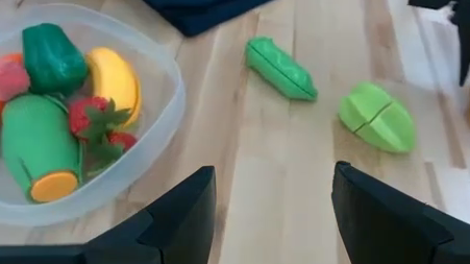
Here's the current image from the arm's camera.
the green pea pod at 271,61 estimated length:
8.9 cm
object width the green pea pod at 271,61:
3.3 cm
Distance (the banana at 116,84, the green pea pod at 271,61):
14.7 cm
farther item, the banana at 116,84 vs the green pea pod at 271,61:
the green pea pod
